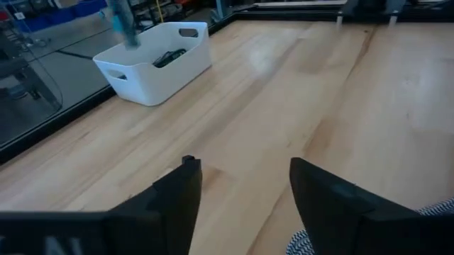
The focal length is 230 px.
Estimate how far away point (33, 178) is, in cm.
31.5
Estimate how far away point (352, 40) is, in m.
0.48
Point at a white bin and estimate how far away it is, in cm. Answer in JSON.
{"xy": [144, 83], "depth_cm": 37.7}
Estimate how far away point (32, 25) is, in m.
3.46
